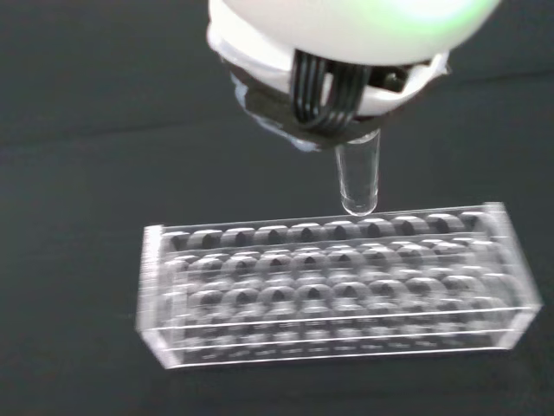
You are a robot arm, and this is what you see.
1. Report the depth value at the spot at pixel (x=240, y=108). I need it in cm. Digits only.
55.1
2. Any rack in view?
yes
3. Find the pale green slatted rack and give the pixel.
not visible
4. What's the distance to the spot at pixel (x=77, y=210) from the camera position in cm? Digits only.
49.0
